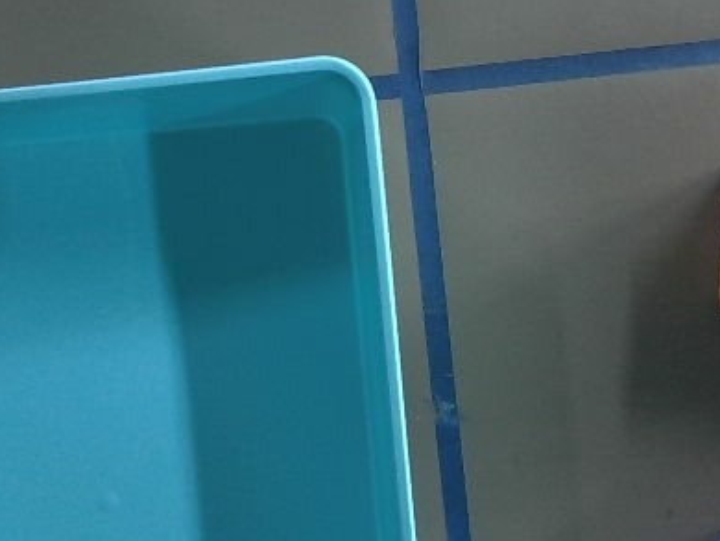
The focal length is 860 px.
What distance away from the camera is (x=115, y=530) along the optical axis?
1.203ft

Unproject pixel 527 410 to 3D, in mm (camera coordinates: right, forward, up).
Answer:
(70, 365, -58)

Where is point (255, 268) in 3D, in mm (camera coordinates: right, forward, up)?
(-43, 355, 1)

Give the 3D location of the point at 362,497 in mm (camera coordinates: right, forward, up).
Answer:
(1, 367, -95)

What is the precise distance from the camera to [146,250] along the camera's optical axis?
353mm

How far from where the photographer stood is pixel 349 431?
36.4 cm

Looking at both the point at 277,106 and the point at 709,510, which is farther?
the point at 709,510

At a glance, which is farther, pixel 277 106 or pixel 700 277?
pixel 700 277

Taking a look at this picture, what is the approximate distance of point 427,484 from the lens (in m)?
0.368

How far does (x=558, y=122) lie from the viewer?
351 millimetres

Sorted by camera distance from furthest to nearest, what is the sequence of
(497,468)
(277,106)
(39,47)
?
1. (497,468)
2. (39,47)
3. (277,106)

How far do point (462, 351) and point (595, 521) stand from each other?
0.300ft

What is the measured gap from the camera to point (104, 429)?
1.186 ft

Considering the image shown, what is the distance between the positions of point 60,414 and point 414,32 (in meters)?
0.216

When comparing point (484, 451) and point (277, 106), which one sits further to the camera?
point (484, 451)

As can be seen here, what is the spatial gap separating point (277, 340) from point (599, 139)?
15.6cm

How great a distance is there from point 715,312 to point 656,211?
0.162ft

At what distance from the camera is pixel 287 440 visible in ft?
1.192

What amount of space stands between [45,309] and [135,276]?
40 millimetres

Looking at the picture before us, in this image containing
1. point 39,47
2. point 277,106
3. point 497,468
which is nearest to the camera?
point 277,106

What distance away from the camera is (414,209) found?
0.355 meters

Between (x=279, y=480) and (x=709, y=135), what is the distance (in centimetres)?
22.8

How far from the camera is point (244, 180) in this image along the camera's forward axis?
1.149 ft
